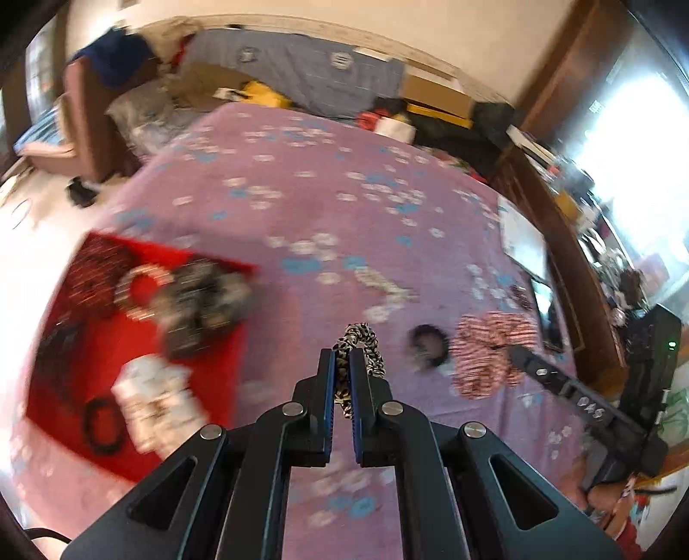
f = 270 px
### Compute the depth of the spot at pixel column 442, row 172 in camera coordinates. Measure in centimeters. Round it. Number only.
56

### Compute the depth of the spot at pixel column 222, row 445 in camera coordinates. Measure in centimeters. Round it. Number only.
6

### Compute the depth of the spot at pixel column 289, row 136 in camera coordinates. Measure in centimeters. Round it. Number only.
47

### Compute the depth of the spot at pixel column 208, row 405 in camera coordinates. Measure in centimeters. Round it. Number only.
20

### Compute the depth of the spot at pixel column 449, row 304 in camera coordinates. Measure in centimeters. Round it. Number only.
35

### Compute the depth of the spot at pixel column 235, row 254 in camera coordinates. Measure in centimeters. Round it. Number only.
30

